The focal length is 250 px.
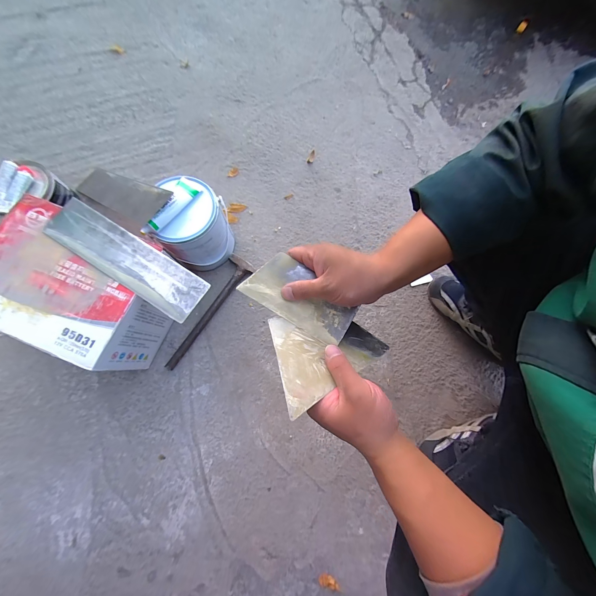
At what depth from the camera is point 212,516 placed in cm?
53.4

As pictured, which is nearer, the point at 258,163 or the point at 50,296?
the point at 50,296

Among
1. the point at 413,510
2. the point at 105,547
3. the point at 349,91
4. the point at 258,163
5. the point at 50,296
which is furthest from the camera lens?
the point at 349,91

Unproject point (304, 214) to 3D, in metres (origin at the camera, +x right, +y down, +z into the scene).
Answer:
(0.017, -0.236, 0.711)

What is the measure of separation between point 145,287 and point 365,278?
0.405 m

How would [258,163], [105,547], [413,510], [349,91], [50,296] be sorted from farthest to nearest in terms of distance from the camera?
[349,91] → [258,163] → [105,547] → [50,296] → [413,510]

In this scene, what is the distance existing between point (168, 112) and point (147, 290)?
0.681m

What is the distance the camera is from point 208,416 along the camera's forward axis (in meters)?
0.587

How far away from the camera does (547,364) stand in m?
0.235

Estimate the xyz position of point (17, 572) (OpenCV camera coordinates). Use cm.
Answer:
(-56.7, 55.6, 51.1)

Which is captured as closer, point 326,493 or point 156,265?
point 156,265

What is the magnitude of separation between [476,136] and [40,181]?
4.228 ft

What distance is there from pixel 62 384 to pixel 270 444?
0.500m

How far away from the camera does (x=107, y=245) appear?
487 mm

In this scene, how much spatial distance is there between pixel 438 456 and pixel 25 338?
820mm

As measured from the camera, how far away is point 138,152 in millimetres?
766

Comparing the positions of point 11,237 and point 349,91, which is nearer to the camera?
point 11,237

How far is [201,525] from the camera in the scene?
0.529 m

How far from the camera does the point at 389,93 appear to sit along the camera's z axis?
2.782ft

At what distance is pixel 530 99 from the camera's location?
924 mm

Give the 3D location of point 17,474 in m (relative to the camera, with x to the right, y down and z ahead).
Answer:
(-0.620, 0.388, 0.557)

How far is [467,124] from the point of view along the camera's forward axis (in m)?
0.855

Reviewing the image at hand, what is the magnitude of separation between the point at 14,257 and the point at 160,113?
0.607 m
